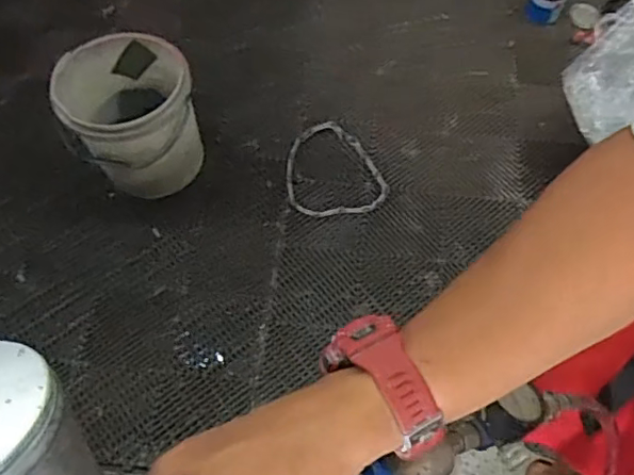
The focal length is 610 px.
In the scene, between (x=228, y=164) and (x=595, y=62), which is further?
(x=228, y=164)

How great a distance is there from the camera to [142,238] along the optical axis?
5.072 ft

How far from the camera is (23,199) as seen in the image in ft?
5.10

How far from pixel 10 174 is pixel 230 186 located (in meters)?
0.54

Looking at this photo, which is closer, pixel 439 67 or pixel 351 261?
pixel 351 261

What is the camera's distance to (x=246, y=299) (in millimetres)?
1453

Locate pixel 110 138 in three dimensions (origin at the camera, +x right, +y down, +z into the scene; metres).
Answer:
(-0.442, -0.211, 1.325)

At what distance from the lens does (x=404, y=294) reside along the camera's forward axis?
1.47m

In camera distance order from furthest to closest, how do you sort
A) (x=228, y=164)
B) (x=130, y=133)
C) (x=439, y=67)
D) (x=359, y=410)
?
1. (x=439, y=67)
2. (x=228, y=164)
3. (x=130, y=133)
4. (x=359, y=410)

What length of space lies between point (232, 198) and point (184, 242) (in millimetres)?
169

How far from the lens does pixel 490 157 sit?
1.65m

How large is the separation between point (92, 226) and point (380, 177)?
74.9cm

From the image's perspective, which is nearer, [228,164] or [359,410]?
[359,410]

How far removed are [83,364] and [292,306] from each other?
1.582 feet

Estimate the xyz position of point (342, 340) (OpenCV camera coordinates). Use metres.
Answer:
(0.014, 0.056, 0.328)

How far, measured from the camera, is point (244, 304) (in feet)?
4.75

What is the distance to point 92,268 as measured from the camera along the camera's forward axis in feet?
4.99

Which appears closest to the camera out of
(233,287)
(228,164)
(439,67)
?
(233,287)

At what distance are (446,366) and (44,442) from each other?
7.23 inches

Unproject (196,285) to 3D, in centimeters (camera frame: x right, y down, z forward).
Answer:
(-28.8, 11.6, 147.2)

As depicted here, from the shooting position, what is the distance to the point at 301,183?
5.294 ft

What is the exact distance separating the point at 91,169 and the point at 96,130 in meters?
0.32

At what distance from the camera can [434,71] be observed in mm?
1810
